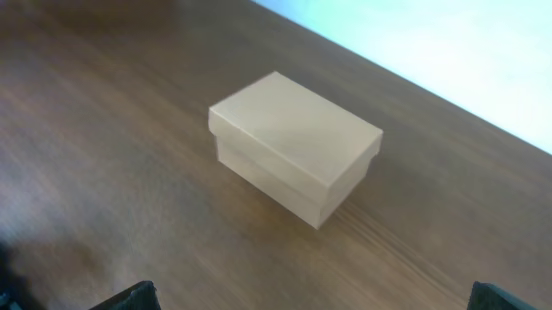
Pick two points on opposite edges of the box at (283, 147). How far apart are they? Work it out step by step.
Actual size ≈ 16.1 cm
Edge pixels: (257, 186), (319, 96)
Size in the image = √((319 - 257)² + (186 - 96)²) = 109 px
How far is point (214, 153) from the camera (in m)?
0.52
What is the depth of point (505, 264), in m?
0.46
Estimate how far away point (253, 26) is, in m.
0.80
